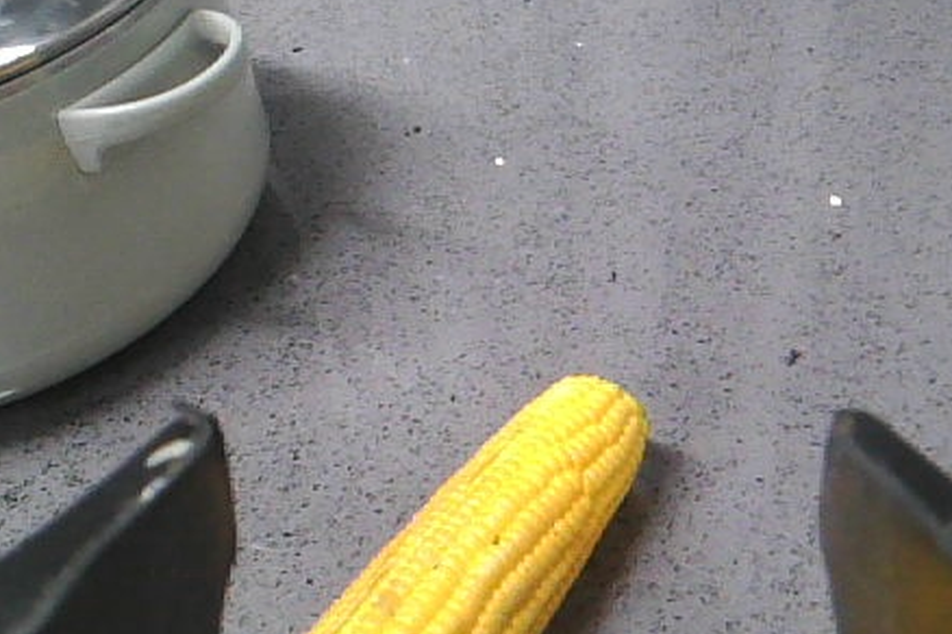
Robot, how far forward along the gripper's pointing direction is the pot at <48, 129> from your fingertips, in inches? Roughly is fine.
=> About 9 in along the axis.
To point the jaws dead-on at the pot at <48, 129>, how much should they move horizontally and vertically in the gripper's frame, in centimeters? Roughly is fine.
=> It's 15 cm left and 3 cm down.
